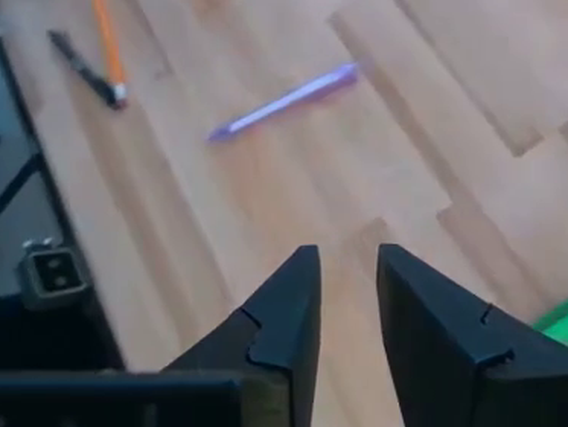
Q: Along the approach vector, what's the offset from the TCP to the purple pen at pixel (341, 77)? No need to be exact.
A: Around 24 cm forward.
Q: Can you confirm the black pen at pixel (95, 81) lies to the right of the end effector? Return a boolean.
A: False
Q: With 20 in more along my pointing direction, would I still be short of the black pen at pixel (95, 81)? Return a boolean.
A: False
